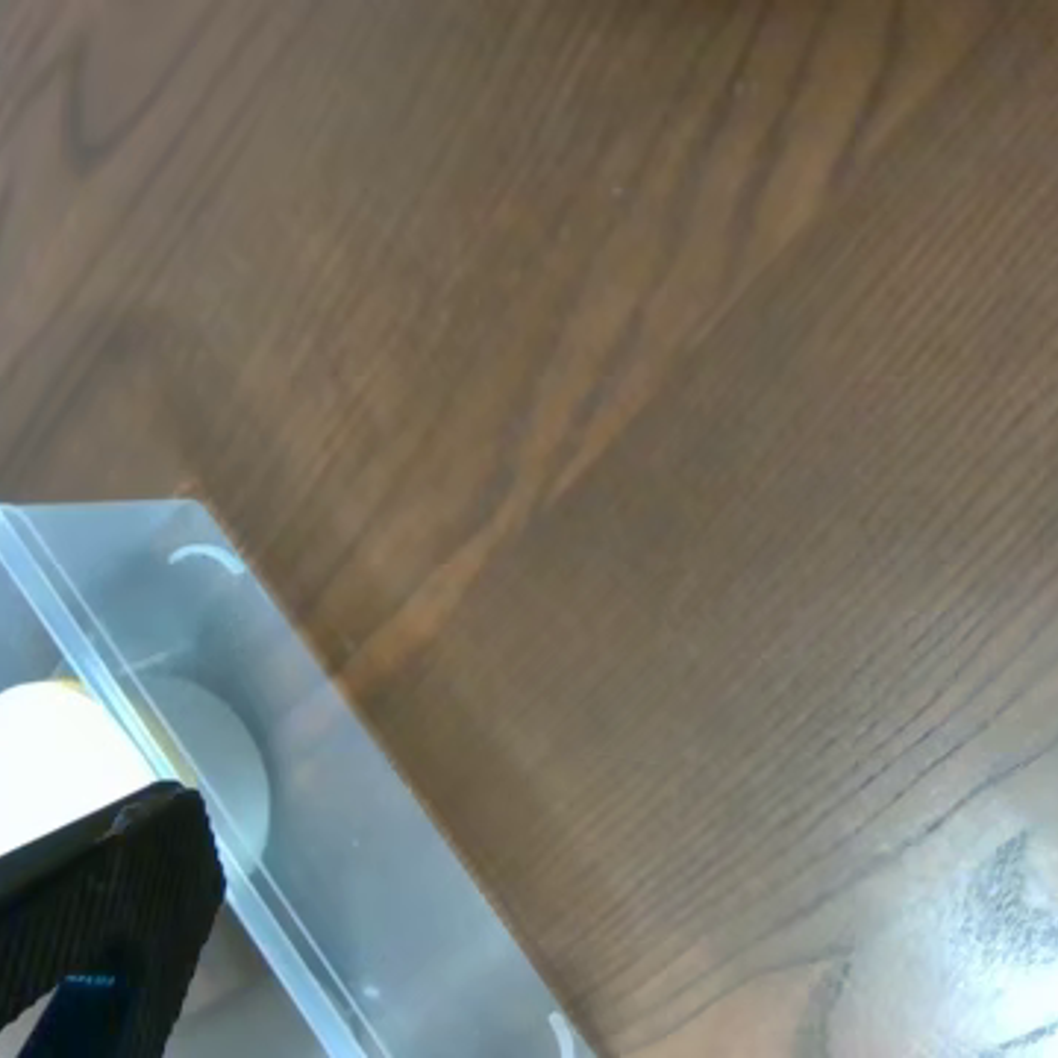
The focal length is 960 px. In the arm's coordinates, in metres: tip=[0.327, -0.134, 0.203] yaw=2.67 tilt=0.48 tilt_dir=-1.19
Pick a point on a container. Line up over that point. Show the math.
Container: pixel (154, 586)
Where the gripper would land: (914, 562)
Error right in the image ≈ -0.315 m
Error up in the image ≈ -0.031 m
Image right, in the arm's axes = (cos(yaw), sin(yaw)) = (cos(2.67), sin(2.67)) = (-0.891, 0.454)
Image up, in the arm's axes = (-sin(yaw), cos(yaw)) = (-0.454, -0.891)
Move = error right · image right + error up · image up = -0.315 · (-0.891, 0.454) + (-0.031) · (-0.454, -0.891) = (0.295, -0.115) m
New position = tip + move = (0.327, -0.134) + (0.295, -0.115) = (0.622, -0.249) m
Distance to move = √(0.295² + (-0.115)²) = 0.317 m
Already lined up (within 0.02 m)? 0.317 ≥ 0.02, so no
